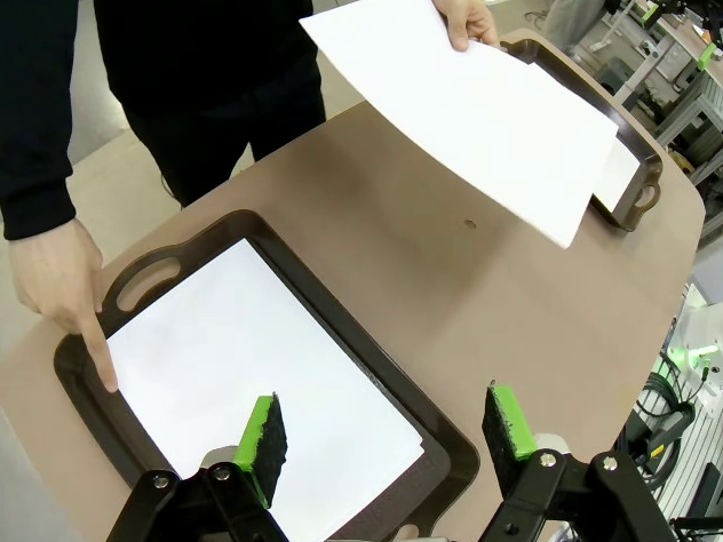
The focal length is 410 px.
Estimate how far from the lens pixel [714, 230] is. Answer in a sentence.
Its depth is about 155.3 centimetres.
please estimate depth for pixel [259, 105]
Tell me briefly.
Approximately 57.7 centimetres.
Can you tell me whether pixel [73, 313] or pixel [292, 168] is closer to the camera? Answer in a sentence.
Pixel [73, 313] is closer to the camera.
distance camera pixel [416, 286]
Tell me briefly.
Approximately 48.1 centimetres.
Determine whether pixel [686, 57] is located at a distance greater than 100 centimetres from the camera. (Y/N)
Y
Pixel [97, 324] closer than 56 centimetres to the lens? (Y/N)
Y
